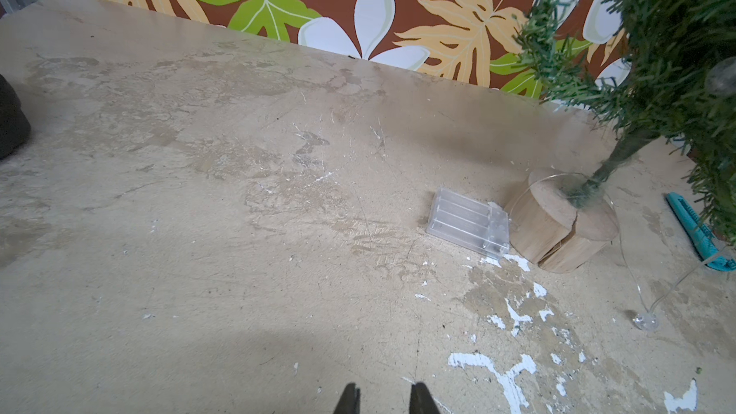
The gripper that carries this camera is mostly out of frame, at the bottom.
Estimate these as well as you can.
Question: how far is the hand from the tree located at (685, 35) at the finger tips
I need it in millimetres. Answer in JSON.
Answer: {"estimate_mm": 251}

